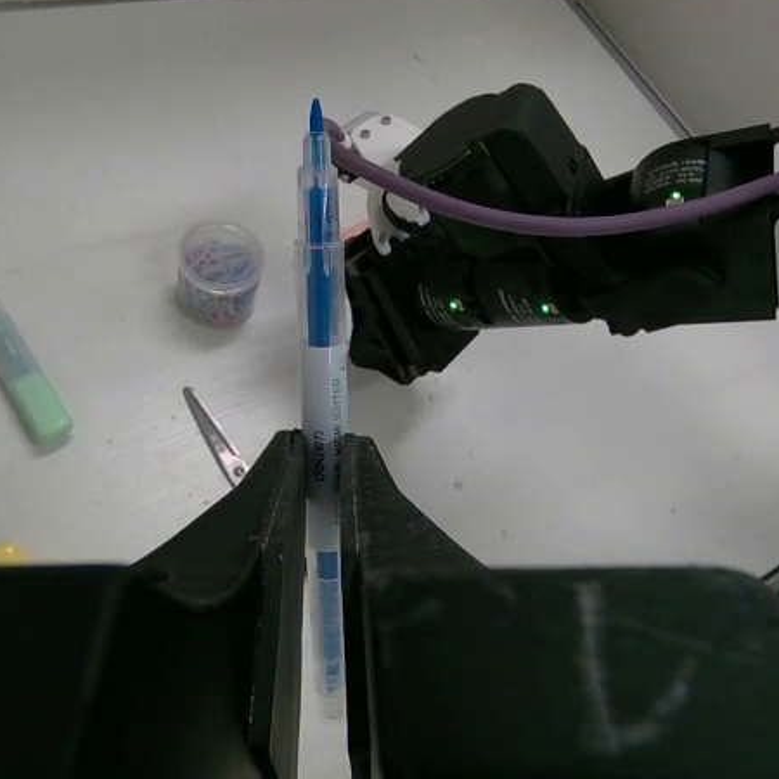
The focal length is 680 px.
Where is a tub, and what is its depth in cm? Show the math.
Position in the image: (220, 270)
Edges: (214, 325), (224, 222)
Apparent size = √((224 − 214)² + (325 − 222)²) = 103 px
Real size ≈ 7.3 cm
Depth = focal length × real size / apparent size = 680 × 7.3 / 103 = 48.2 cm
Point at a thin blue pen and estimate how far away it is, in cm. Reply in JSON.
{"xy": [319, 295], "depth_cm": 12.9}
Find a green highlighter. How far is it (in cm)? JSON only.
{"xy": [19, 369], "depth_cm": 42.9}
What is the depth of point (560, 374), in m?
0.554
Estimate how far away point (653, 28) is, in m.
0.833
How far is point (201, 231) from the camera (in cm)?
46.5
